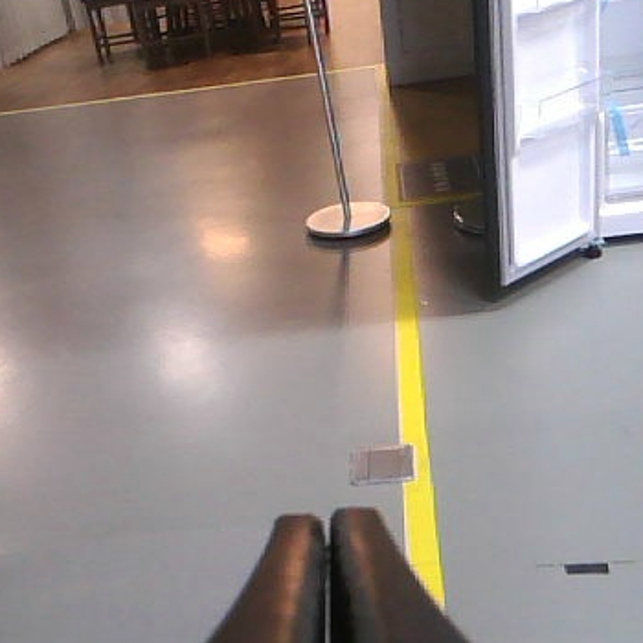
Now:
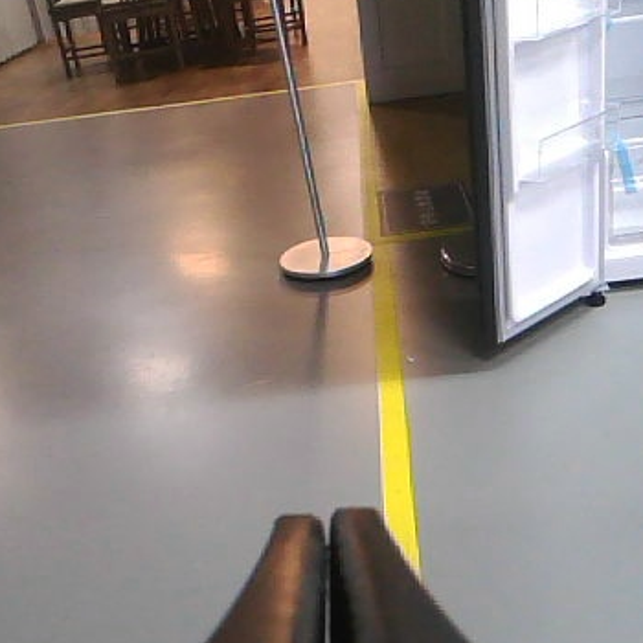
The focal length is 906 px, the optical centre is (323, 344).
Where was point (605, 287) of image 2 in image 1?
[601, 241]
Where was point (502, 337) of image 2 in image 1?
[506, 280]
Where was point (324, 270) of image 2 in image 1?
[346, 230]
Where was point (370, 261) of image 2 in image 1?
[388, 222]
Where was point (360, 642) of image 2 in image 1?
on the gripper
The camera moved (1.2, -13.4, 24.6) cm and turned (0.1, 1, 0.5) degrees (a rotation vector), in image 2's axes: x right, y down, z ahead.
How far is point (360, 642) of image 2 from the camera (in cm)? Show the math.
Match in image 1: it moves with the camera, so can't triangulate
Estimated depth ≈ 9.2 cm
